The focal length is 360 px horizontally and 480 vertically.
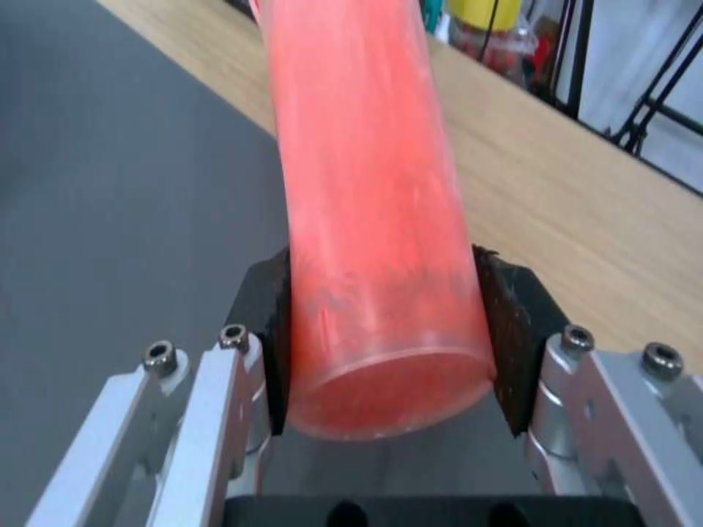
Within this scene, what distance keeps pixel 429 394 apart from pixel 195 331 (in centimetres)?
10.7

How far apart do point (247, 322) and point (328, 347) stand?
22 mm

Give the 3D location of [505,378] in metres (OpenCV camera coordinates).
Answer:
(0.045, 0.026, 0.103)

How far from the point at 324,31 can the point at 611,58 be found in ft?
7.824

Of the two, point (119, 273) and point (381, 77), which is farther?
point (119, 273)

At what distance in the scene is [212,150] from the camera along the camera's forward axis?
8.52 inches

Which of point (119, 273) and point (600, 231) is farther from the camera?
point (600, 231)

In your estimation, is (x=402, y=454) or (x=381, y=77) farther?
(x=402, y=454)

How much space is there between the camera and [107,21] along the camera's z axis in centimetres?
25.5

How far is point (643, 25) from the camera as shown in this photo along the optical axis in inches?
69.70

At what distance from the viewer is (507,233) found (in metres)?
0.248

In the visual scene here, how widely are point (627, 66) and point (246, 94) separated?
232.7 centimetres

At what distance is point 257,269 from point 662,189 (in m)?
0.395

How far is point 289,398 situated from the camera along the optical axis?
10.4 cm

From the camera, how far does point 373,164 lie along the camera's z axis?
107mm

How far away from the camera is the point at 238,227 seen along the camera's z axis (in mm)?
193

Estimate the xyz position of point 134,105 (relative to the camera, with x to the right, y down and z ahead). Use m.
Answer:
(-0.134, -0.072, 0.220)

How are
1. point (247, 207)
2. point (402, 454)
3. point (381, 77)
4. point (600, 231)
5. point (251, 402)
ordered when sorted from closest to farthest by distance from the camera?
point (251, 402) < point (381, 77) < point (402, 454) < point (247, 207) < point (600, 231)

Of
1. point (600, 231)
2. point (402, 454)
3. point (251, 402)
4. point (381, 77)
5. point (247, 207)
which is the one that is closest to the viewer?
point (251, 402)

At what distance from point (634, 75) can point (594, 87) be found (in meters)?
0.179

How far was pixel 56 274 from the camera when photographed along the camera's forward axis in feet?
0.519

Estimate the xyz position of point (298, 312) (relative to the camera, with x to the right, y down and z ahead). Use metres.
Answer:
(-0.016, 0.012, 0.107)

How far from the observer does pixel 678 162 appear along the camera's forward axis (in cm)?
187.2
